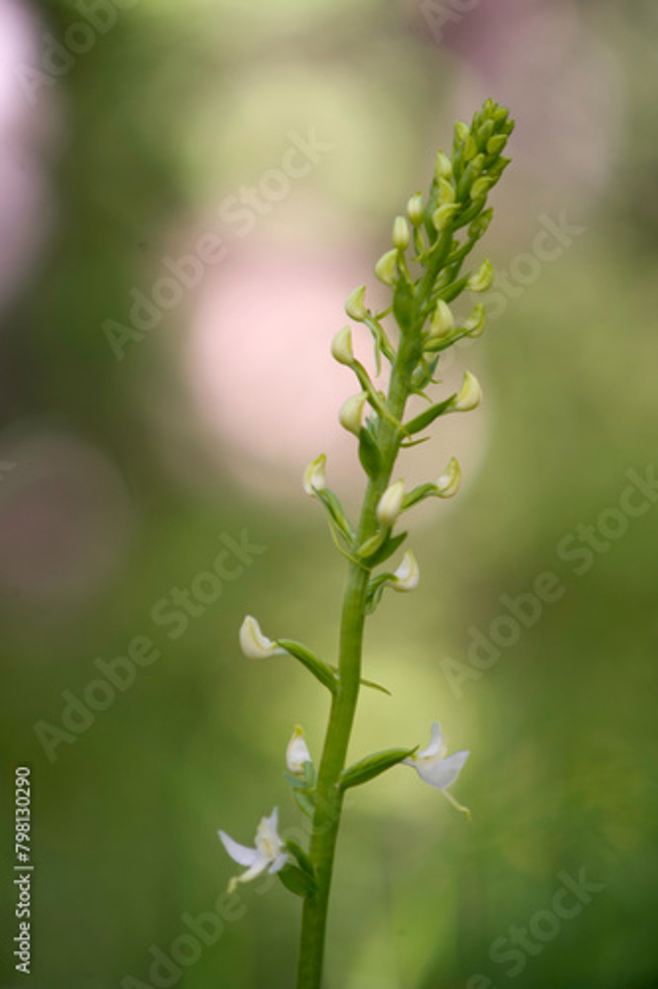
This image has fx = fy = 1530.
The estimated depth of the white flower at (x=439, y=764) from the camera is 255 mm.
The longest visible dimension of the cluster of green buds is 136 mm.
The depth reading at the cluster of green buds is 244 mm.
